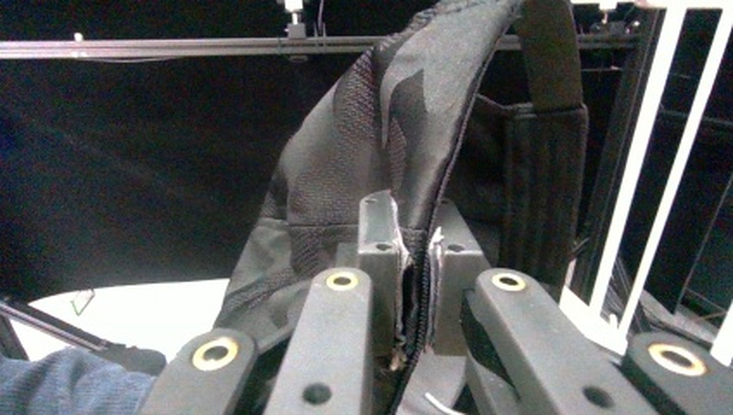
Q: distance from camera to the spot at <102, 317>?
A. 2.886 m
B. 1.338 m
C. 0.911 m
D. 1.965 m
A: B
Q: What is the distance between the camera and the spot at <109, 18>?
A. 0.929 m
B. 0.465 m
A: A
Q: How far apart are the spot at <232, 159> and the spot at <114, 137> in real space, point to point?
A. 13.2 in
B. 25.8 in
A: A
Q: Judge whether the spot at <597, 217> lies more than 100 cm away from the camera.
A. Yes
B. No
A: A
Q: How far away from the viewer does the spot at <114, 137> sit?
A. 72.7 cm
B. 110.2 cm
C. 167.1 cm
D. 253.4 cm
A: B
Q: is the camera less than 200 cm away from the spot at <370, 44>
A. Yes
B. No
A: A
